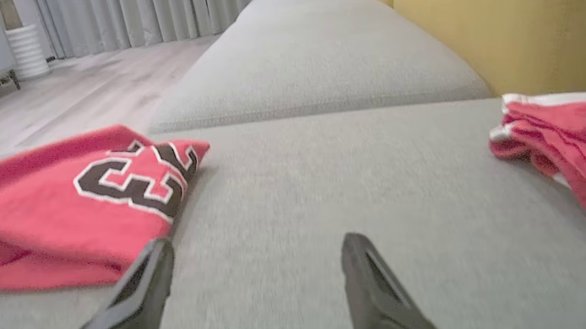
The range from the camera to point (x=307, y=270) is 9 in.
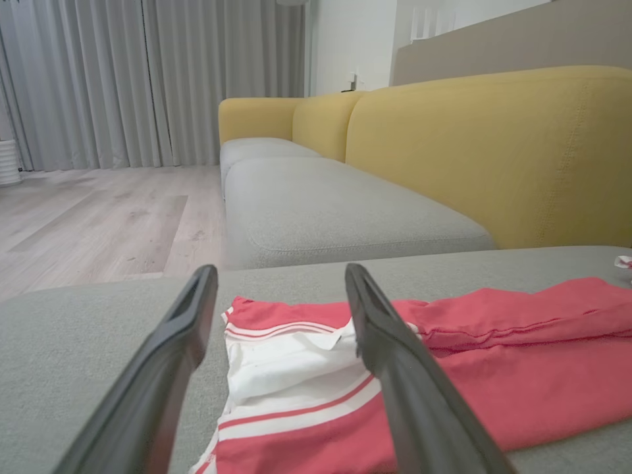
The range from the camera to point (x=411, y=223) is 28 in.
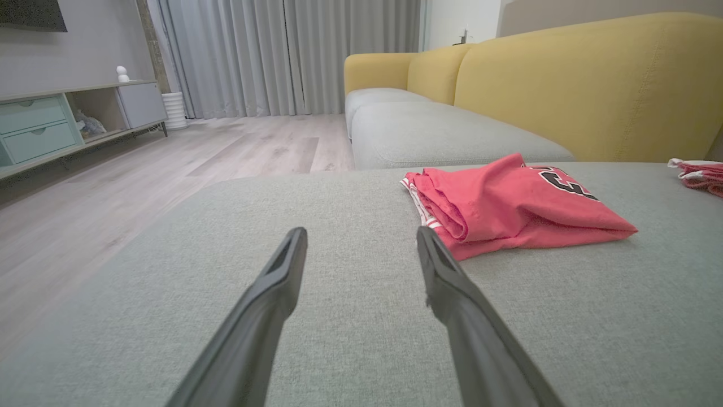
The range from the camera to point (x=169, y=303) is 9 in.
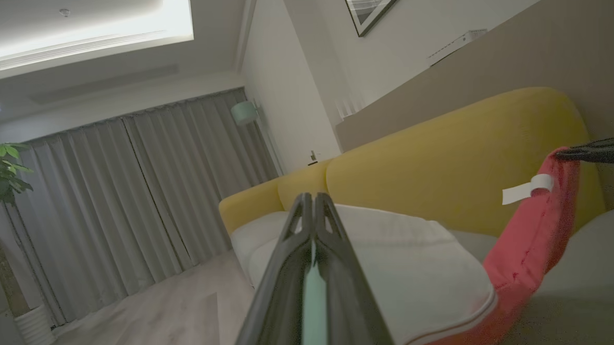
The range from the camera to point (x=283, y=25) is 79 in.
